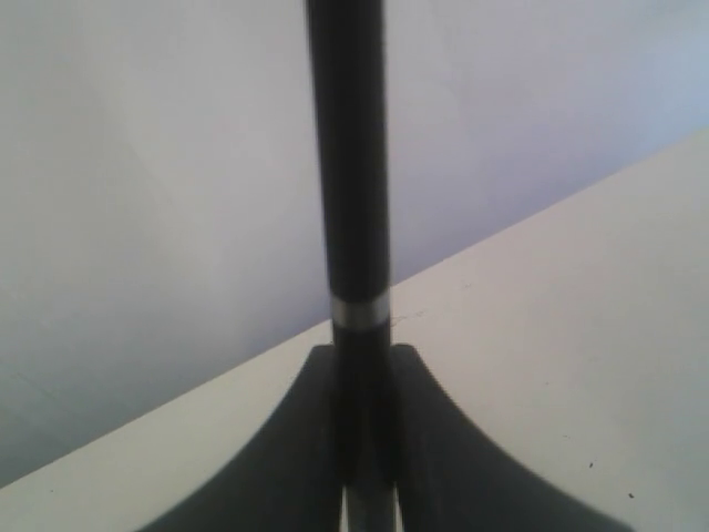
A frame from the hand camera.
<question>Where along the depth axis is pixel (427, 436), counting from the camera?</question>
<answer>8 cm</answer>
<question>Where along the depth axis is pixel (695, 77), counting from the camera?</question>
<answer>50 cm</answer>
<question>Where along the depth axis is pixel (215, 126), counting from the camera?</question>
<answer>39 cm</answer>
<question>Where along the depth axis is pixel (322, 298), counting from the camera?</question>
<answer>50 cm</answer>
<question>Where along the depth axis is pixel (624, 435), counting from the camera?</question>
<answer>30 cm</answer>
